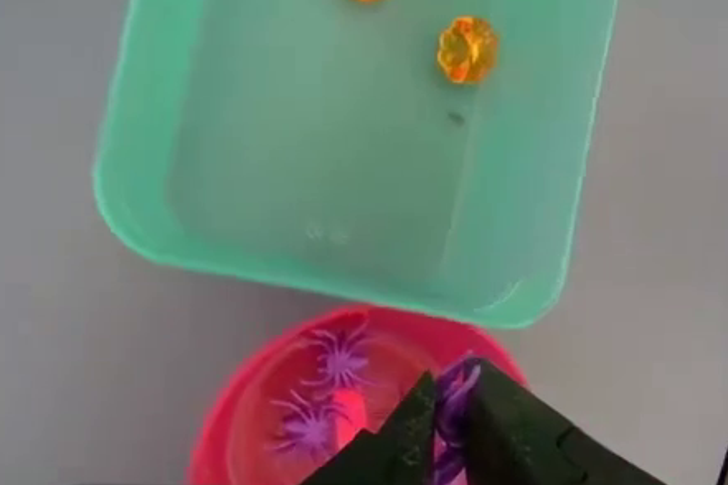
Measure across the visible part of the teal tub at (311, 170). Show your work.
Real size ~ 12.7 cm
Edges: (114, 78), (584, 165)
Apparent size = sqrt((584 - 114)**2 + (165 - 78)**2) = 478 px
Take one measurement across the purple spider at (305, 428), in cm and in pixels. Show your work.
Real size ~ 2.1 cm
Edges: (301, 453), (311, 400)
Apparent size = sqrt((311 - 301)**2 + (453 - 400)**2) = 54 px
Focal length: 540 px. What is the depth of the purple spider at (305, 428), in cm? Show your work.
Depth = focal length * real size / apparent size = 540 * 2.1 / 54 = 21.0 cm
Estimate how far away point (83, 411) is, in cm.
18.2
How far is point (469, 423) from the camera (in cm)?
8.2
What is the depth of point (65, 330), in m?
0.18
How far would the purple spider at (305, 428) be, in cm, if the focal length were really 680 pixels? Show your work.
Depth = focal length * real size / apparent size = 680 * 2.1 / 54 = 26.4 cm
